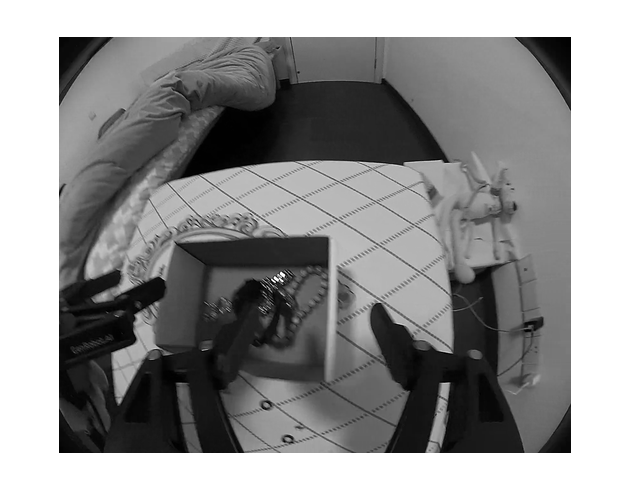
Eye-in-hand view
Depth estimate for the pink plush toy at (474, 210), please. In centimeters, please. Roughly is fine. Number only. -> 46
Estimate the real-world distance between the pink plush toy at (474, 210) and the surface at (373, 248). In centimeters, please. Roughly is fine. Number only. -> 52
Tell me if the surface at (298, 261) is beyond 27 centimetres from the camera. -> nope
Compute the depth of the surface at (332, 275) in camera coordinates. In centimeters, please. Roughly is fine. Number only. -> 15
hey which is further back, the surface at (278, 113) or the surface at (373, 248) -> surface at (278, 113)
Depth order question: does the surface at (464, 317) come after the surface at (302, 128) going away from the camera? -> nope
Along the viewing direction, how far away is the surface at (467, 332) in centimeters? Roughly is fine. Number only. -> 54
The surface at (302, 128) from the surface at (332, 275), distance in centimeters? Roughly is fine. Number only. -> 121
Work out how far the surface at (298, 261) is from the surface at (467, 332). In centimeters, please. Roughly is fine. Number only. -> 74
